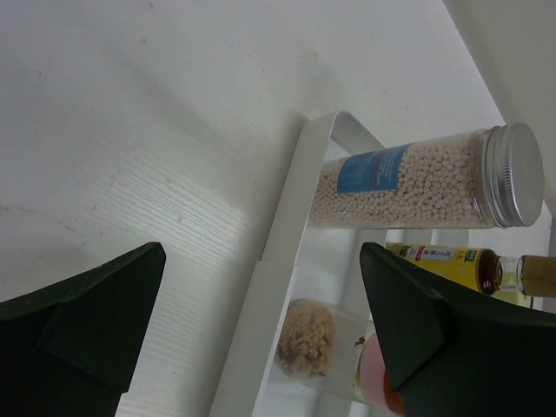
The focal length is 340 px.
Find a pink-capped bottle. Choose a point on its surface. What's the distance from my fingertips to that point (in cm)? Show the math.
Where the fingertips would meet: at (260, 251), depth ≈ 14.9 cm
Pink-capped bottle: at (321, 339), depth ≈ 22.6 cm
Forward = object depth − fingertip depth = 22.6 − 14.9 = 7.7 cm
Right of the fingertips ≈ 3.8 cm
Down from the fingertips ≈ 6.8 cm
Total distance = √(forward² + right² + down²) = √(7.7² + 3.8² + 6.8²) = 11.0 cm
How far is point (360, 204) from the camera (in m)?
0.237
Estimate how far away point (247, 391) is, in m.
0.206
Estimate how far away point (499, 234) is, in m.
0.569
